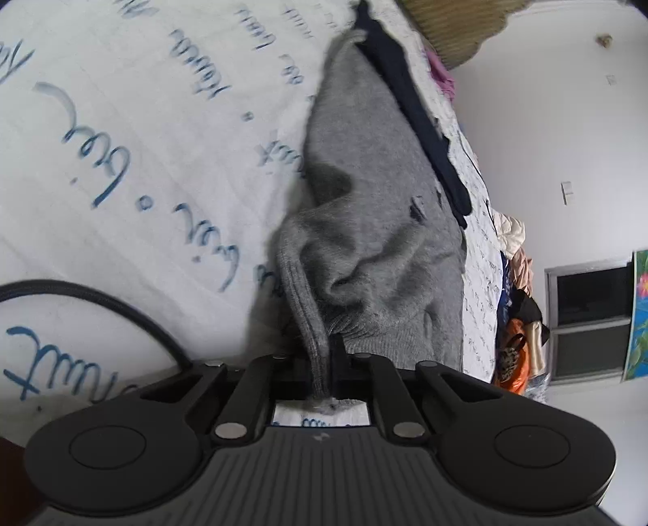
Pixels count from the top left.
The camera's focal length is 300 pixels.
> Can you tell how far point [295, 117] is from the camera?
A: 25.9 centimeters
B: 15.9 centimeters
C: 9.7 centimeters
B
> Point [363, 185] is how far from the camera?
A: 18.9 centimeters
B: 9.2 centimeters
A
> Need to know the nearer one: point [509, 314] or point [193, 502].
A: point [509, 314]
B: point [193, 502]
B
